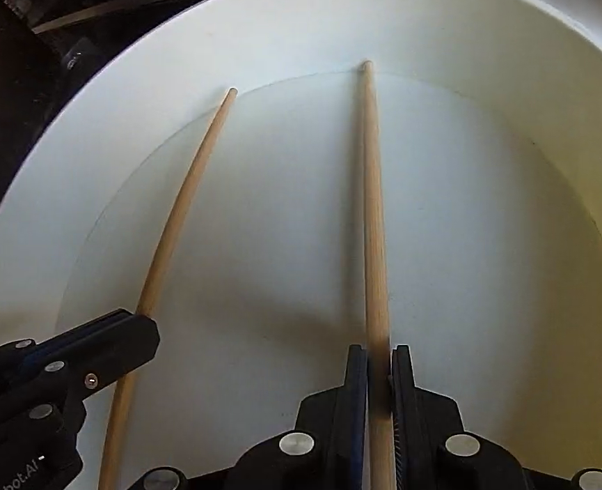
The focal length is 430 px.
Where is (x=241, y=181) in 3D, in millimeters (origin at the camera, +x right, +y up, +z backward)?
(-28, 29, -192)

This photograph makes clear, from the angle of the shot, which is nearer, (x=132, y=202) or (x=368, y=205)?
(x=368, y=205)

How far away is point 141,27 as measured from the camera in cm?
39.7

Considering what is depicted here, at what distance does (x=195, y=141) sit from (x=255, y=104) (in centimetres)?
3.7

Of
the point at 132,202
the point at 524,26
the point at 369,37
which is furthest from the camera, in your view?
the point at 132,202

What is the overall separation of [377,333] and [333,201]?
0.198ft

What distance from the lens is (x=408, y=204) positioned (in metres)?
0.155

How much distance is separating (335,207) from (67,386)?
11.6 cm

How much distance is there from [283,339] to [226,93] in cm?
13.7

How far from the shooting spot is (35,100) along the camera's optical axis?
9.31 inches

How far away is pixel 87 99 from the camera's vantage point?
19.4 cm

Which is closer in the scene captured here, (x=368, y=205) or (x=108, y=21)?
(x=368, y=205)

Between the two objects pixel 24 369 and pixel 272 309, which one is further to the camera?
pixel 272 309

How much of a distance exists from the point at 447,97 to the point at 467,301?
3.49 inches

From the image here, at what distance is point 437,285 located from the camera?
0.139m

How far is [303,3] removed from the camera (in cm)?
16.8

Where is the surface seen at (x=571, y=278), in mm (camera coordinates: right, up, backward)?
(88, -11, -120)

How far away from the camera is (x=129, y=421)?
165 mm

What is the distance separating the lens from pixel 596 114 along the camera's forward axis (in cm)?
10.1

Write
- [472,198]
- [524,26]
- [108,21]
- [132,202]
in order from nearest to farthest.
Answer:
[524,26], [472,198], [132,202], [108,21]

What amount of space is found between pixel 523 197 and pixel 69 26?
2.236ft

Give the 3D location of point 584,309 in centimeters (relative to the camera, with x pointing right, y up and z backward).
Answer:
(9.1, -2.1, -11.5)

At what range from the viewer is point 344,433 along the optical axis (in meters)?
0.080
